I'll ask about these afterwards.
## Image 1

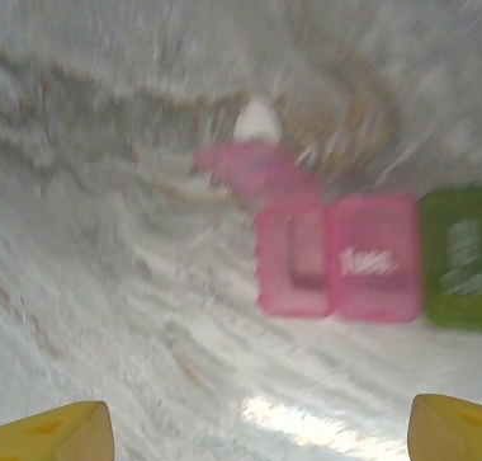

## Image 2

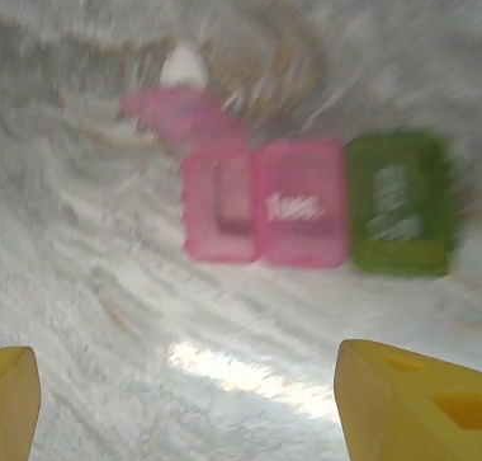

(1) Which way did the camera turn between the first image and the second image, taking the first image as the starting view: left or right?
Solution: right
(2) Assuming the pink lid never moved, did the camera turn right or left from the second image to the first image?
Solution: left
